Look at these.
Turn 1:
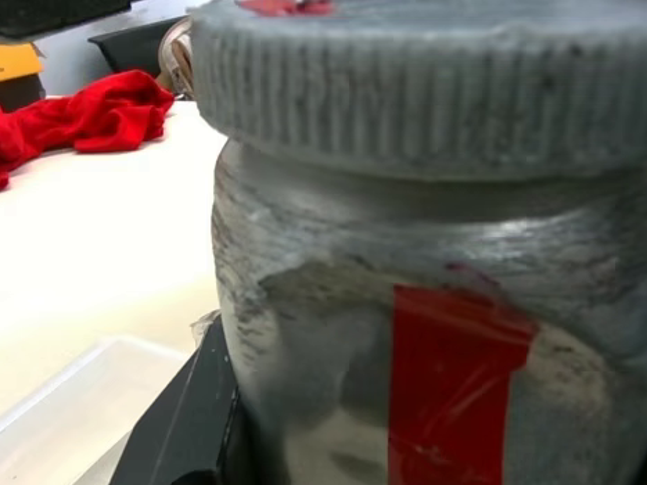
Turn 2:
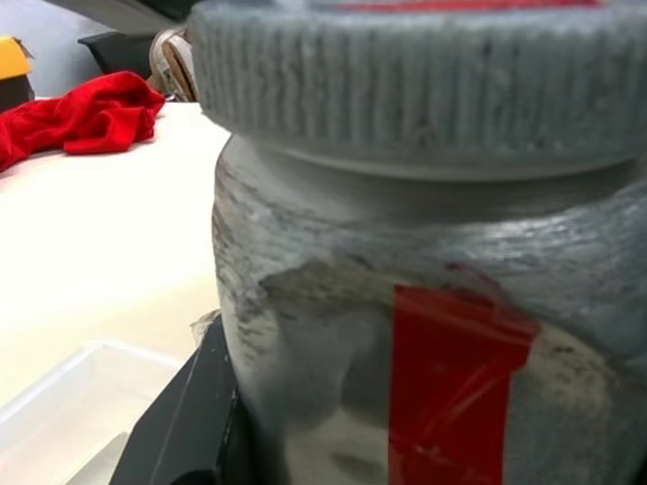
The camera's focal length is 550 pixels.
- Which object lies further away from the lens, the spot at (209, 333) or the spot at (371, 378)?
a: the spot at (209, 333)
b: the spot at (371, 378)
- a
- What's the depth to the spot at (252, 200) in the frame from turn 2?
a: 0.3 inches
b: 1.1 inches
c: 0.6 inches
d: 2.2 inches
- d
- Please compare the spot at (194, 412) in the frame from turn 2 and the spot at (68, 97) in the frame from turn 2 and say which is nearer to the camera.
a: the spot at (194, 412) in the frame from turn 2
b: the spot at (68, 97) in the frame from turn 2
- a
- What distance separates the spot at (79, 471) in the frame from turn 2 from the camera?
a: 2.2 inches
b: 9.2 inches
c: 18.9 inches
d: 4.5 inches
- b
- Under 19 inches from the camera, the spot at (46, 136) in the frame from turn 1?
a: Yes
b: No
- b
